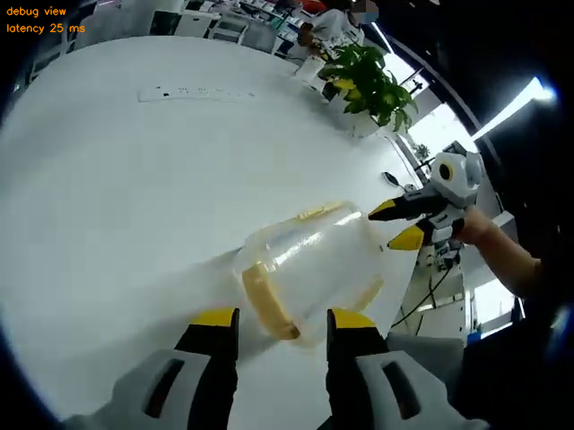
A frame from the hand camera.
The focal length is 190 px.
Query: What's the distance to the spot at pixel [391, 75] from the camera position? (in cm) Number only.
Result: 41.4
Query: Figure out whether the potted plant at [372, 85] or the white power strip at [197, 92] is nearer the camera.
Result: white power strip
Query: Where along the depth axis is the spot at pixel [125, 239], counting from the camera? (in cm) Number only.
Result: 13.9
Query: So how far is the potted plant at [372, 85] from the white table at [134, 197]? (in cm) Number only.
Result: 65.4
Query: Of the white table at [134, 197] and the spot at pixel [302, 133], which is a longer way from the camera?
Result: spot at pixel [302, 133]
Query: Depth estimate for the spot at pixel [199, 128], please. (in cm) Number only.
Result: 25.1
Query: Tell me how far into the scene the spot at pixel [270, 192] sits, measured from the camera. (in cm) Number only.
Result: 27.3
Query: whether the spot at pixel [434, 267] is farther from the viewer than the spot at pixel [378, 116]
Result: Yes
